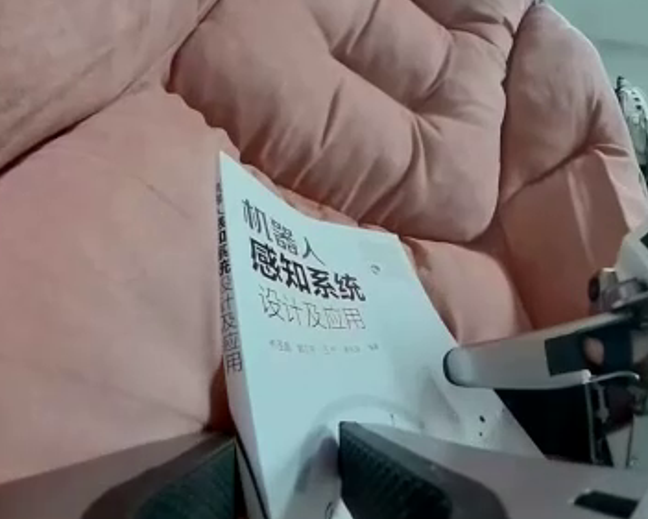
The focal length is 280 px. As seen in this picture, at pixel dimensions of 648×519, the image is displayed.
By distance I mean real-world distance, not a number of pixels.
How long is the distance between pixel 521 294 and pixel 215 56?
32.2 centimetres

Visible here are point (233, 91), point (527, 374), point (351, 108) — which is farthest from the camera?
point (351, 108)

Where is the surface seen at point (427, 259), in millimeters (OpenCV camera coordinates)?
(94, -1, 252)

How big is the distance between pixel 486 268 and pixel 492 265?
0.012 meters

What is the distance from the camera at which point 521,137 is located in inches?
11.84

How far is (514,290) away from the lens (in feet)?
0.803

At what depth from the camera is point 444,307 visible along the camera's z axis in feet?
0.722

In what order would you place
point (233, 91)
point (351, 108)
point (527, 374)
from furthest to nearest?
point (351, 108), point (233, 91), point (527, 374)

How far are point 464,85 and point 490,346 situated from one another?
0.287 metres

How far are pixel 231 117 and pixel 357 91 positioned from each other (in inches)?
5.06

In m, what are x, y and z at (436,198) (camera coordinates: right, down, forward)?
(0.111, -0.060, 0.269)

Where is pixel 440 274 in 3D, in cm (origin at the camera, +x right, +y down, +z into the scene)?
(10.3, 1.2, 24.2)

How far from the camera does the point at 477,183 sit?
0.278m

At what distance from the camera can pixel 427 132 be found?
27.3 centimetres

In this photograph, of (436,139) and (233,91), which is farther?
(436,139)

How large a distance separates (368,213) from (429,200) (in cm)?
6.1

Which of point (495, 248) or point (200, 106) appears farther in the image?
point (495, 248)

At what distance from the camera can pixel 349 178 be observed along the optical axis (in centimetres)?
24.8

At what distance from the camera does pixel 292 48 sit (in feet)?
0.620

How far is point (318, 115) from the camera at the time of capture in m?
0.212

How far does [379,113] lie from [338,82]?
4.9 cm

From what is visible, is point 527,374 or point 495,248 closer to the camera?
point 527,374

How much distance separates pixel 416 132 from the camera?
0.270 meters
